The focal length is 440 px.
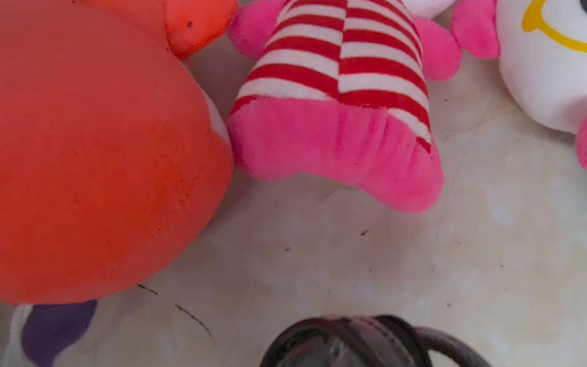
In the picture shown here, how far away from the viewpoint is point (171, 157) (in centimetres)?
17.8

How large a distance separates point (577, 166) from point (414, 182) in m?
0.120

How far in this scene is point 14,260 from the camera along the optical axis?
17.3cm

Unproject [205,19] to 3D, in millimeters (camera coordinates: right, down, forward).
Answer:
(-38, -72, 226)

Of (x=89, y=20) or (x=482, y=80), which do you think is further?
(x=482, y=80)

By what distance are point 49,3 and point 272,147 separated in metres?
0.095

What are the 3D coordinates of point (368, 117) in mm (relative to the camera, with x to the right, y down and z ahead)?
(33, -26, 185)

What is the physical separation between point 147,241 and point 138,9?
0.102m

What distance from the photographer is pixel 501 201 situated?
23.8cm

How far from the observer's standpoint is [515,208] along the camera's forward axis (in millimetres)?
236

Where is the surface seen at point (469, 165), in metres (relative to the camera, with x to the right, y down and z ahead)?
(0.105, -0.010, 0.248)

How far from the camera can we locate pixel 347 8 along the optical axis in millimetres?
195

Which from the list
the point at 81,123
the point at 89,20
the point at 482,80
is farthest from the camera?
the point at 482,80

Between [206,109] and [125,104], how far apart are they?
0.030 m

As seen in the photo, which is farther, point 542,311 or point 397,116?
point 542,311

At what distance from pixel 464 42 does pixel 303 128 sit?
0.368 feet

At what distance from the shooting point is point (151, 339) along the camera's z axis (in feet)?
0.780

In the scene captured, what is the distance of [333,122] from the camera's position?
185 mm

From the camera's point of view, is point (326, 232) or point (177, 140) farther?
point (326, 232)

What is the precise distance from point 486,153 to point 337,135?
0.374ft

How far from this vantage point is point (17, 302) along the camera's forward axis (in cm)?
18.8

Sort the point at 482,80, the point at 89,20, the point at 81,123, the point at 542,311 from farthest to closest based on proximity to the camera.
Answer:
the point at 482,80 → the point at 542,311 → the point at 89,20 → the point at 81,123

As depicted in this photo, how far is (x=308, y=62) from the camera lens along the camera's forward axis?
186 millimetres
